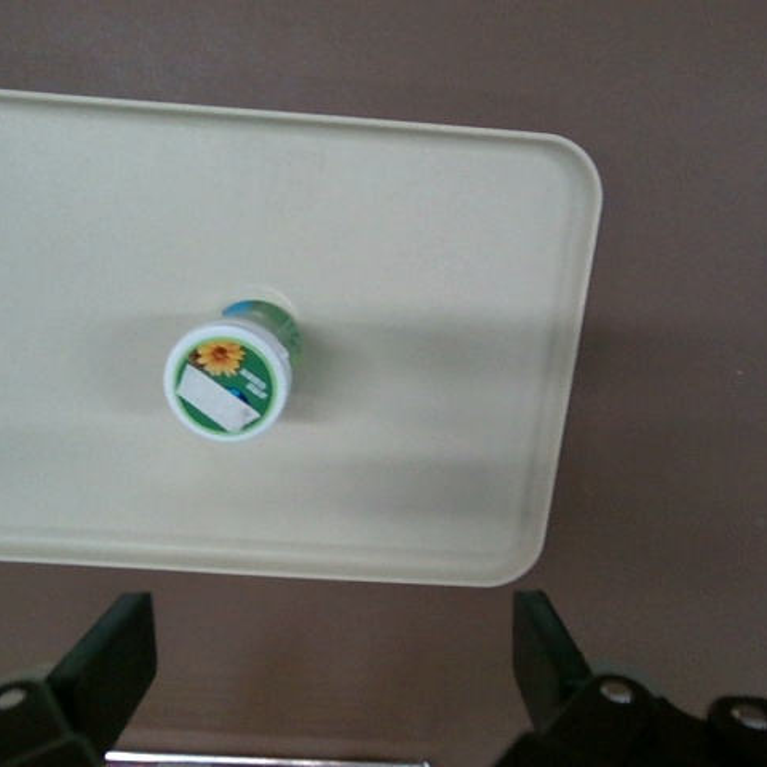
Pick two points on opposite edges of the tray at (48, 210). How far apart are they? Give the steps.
Real size ≈ 27.4 cm
Edges: (195, 571), (233, 111)
Size in pixels = √((233 − 195)² + (571 − 111)²) = 462 px
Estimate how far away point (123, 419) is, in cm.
36.3
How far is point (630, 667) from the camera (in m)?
0.43
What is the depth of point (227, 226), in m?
0.33
